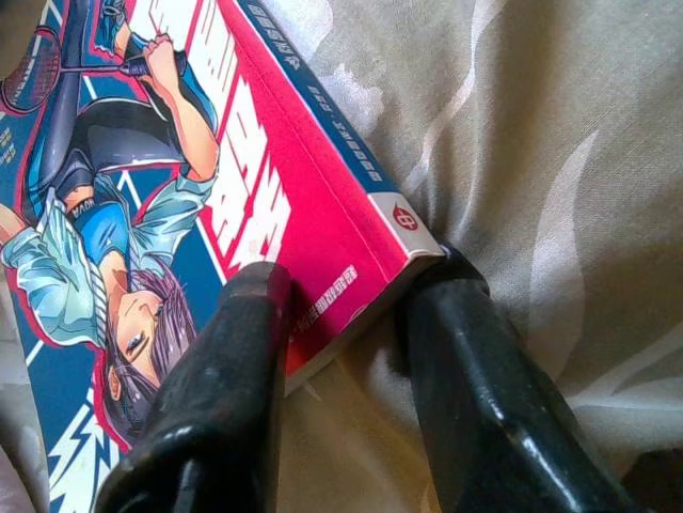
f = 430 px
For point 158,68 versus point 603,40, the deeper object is point 158,68.
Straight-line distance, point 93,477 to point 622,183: 6.4 inches.
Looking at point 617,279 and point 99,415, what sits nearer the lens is point 617,279.
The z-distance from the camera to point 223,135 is 4.6 inches.
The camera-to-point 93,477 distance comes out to 5.3 inches.
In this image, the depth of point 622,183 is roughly 2.8 inches.
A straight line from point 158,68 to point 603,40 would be 5.0 inches long.
